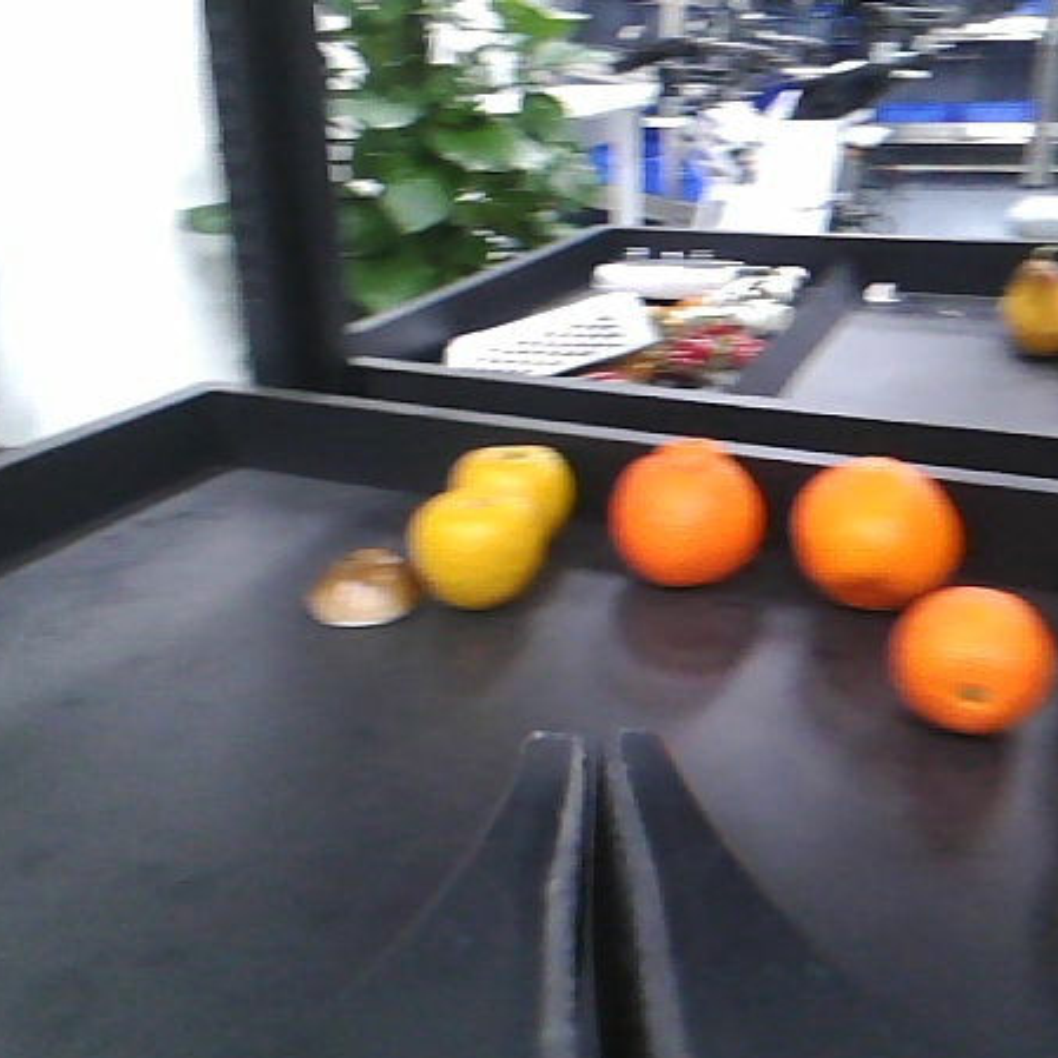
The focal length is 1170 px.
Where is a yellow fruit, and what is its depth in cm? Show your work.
Position in the image: (477, 543)
Opposite edges: (408, 549), (545, 549)
Size in pixels = 545 - 408 = 137 px
Actual size ≈ 8.7 cm
Distance = focal length * actual size / size in pixels = 1170 * 8.7 / 137 = 74.3 cm
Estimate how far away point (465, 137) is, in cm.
215.3
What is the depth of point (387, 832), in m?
0.537
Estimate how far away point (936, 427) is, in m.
0.843
